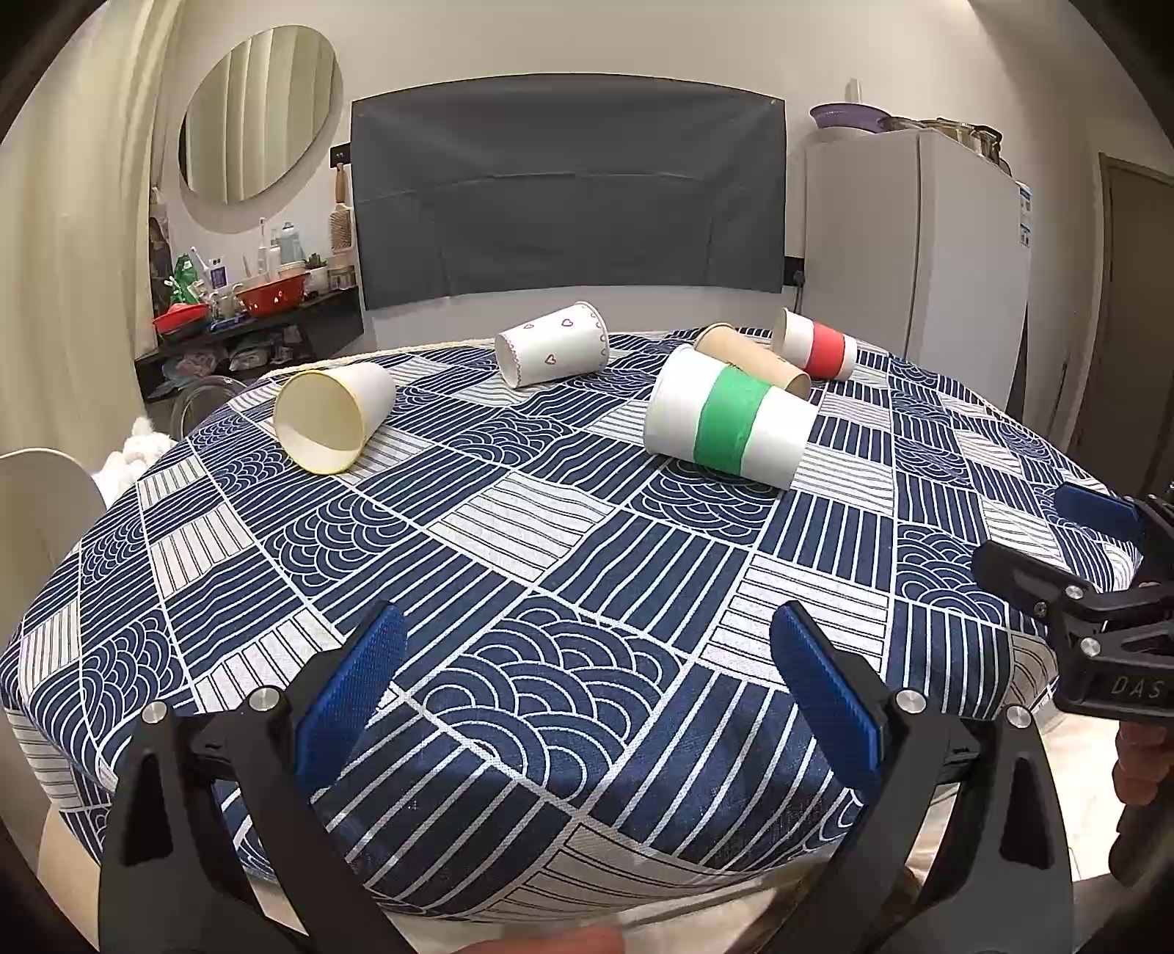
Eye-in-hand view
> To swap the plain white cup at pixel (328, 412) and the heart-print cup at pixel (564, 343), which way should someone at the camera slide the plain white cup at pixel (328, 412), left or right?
right
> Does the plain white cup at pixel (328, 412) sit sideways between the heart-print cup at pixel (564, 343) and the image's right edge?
no
